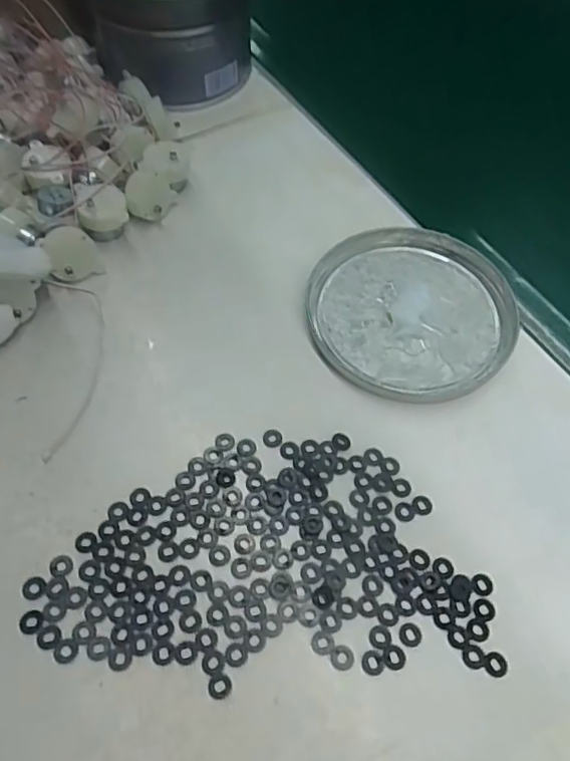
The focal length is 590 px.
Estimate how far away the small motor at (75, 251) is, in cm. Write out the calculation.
Edge pixels: (57, 226), (82, 280)
Actual size ~ 3.8 cm
Apparent size = sqrt((82 - 57)**2 + (280 - 226)**2) = 60 px
Depth = focal length * actual size / apparent size = 590 * 3.8 / 60 = 37.4 cm
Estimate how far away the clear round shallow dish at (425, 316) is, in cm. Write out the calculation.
Edge pixels: (305, 317), (519, 317)
Actual size ~ 13.7 cm
Apparent size = 519 - 305 = 214 px
Depth = focal length * actual size / apparent size = 590 * 13.7 / 214 = 37.8 cm
